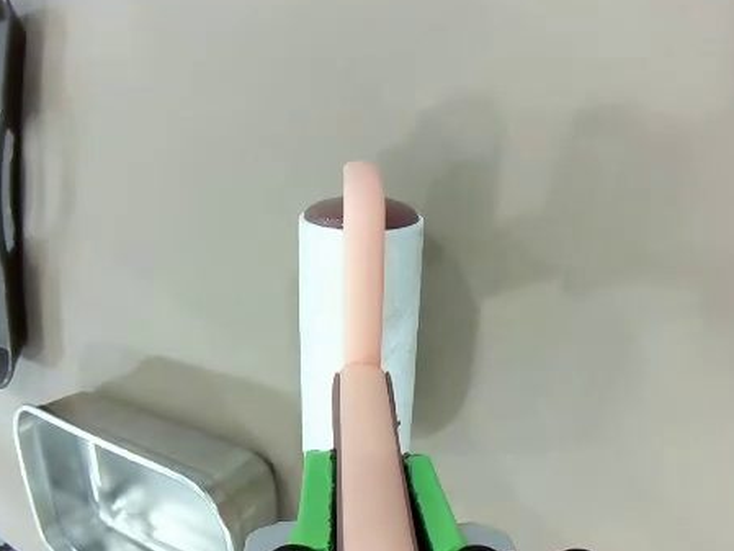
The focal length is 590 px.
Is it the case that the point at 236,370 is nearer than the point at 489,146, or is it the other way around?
the point at 489,146

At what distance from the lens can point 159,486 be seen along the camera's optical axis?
0.356 m

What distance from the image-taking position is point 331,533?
4.39 inches

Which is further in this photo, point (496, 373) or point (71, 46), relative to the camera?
point (71, 46)

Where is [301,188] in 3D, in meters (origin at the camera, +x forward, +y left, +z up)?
(0.263, 0.029, 0.039)

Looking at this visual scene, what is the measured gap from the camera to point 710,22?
174 millimetres

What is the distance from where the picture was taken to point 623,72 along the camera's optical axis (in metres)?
0.193

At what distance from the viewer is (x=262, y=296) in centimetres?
28.5

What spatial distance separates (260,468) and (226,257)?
10.9 cm

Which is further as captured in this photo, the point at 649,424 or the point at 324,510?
the point at 649,424

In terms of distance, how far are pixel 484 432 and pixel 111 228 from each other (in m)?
0.237

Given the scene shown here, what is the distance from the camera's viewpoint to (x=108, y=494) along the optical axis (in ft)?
1.255

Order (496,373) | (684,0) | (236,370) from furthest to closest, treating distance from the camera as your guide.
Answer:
(236,370) > (496,373) > (684,0)

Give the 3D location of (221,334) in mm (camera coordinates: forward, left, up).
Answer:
(302, 76, -30)

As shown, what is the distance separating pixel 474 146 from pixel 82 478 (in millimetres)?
344

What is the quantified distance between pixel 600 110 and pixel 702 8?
56mm

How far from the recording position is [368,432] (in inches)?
5.51

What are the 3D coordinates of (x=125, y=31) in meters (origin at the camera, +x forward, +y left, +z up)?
(0.294, 0.135, 0.138)

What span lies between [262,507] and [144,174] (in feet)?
0.615

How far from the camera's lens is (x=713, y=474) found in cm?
20.2

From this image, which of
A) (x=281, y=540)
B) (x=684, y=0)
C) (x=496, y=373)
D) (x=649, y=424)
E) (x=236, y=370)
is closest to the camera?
(x=281, y=540)

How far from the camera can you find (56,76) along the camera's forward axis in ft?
1.074

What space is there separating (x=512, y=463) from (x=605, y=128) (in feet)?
0.475
